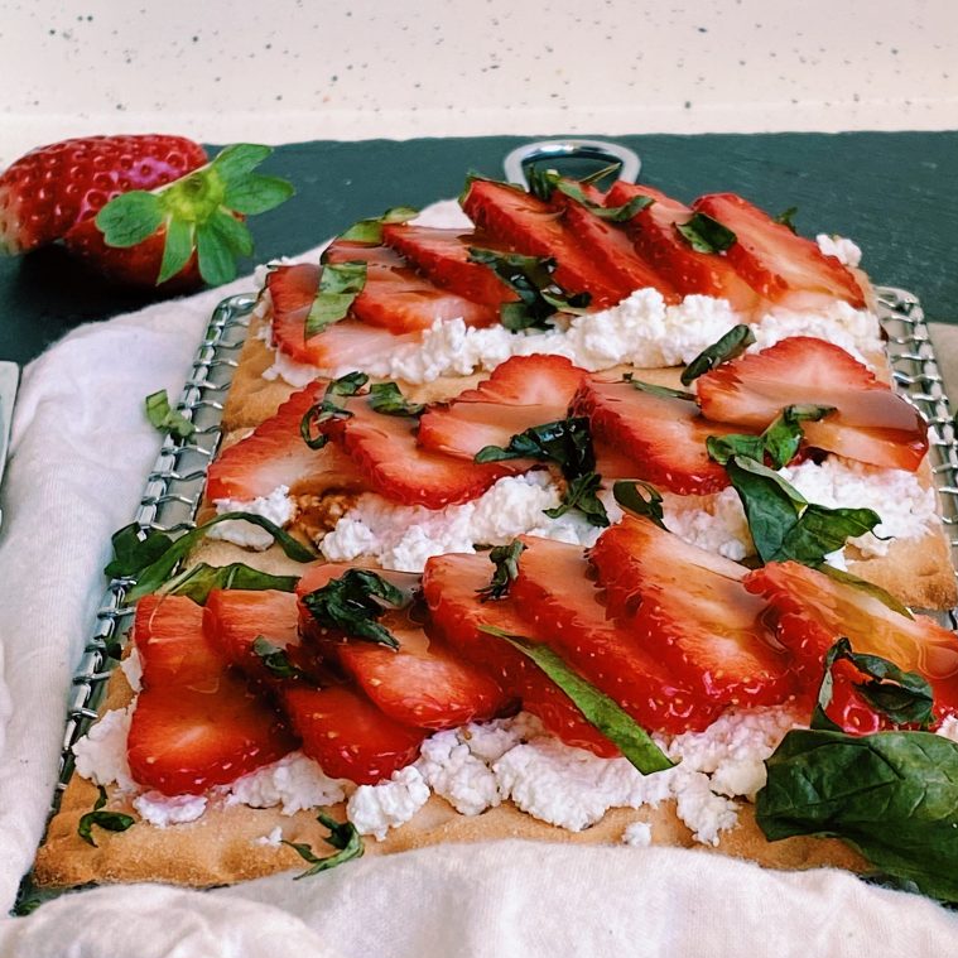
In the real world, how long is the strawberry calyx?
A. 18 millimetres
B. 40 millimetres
B
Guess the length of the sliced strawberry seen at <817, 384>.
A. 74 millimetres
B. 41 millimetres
B
